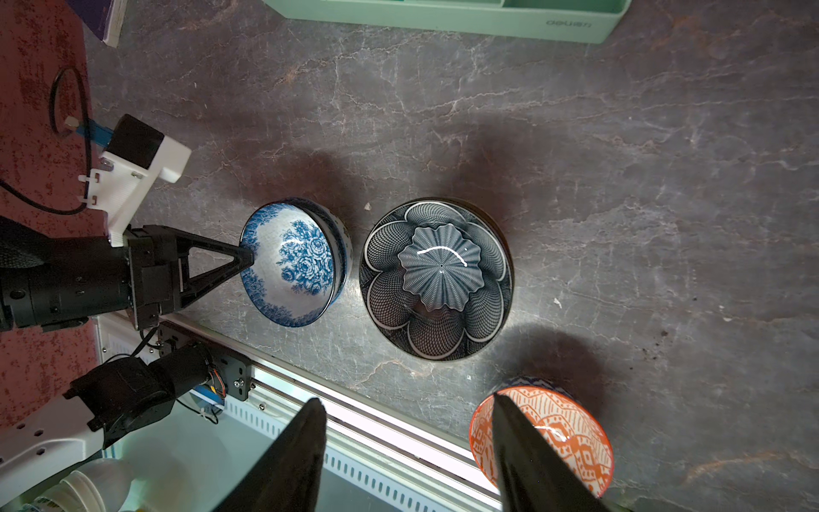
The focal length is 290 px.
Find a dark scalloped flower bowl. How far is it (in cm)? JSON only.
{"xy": [436, 276], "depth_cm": 25.4}
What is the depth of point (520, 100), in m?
0.261
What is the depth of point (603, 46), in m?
0.234
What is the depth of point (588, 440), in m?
0.266
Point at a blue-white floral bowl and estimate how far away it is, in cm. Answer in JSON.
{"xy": [297, 239], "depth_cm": 31.0}
